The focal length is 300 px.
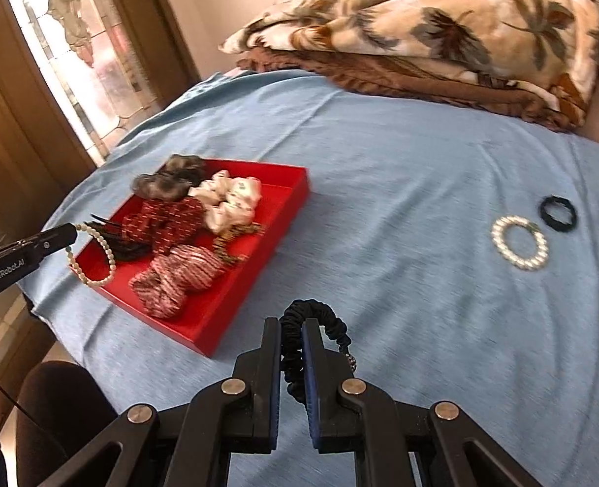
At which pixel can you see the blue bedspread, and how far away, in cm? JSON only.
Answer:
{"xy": [391, 154], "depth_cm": 39.4}

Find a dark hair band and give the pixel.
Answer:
(558,213)

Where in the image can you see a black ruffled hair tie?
[293,329]

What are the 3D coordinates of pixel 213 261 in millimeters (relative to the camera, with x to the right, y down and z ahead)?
(-84, 17, 287)

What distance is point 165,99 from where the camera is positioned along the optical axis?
3.471 feet

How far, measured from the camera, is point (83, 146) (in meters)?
0.822

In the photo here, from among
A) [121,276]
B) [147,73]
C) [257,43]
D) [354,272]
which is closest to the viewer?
[354,272]

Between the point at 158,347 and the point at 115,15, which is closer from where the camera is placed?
the point at 158,347

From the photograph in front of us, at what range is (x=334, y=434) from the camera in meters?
0.064

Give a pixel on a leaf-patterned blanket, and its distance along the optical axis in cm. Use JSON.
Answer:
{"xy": [440, 16], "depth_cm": 37.1}

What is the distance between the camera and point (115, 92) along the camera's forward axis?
2.856ft

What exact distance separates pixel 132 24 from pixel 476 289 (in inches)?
51.31

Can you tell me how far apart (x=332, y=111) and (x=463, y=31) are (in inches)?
11.54

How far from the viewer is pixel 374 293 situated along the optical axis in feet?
0.853

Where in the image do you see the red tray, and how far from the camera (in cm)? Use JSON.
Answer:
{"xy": [292, 194], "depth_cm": 33.0}

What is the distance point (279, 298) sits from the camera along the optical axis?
0.277 meters

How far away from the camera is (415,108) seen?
1.588 ft

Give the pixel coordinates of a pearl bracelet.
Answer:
[520, 244]

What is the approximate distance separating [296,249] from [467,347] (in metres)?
0.193

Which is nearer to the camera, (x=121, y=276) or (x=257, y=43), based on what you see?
(x=121, y=276)

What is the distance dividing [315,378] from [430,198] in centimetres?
29.7

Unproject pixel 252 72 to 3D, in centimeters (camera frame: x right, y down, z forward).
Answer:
(-11.7, -44.3, 68.8)

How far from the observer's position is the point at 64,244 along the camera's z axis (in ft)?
0.645
